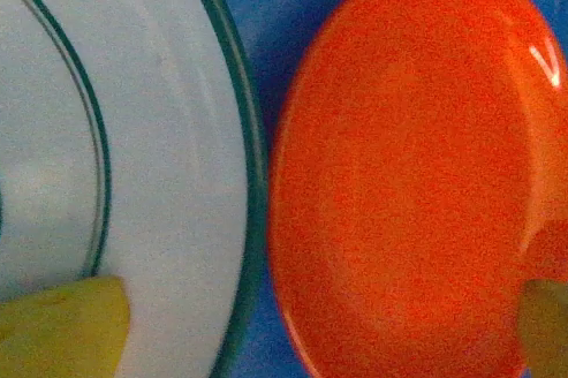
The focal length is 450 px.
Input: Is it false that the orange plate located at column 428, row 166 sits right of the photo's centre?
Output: no
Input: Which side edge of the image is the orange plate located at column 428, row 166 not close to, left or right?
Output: left
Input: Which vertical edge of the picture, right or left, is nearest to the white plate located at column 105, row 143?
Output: left
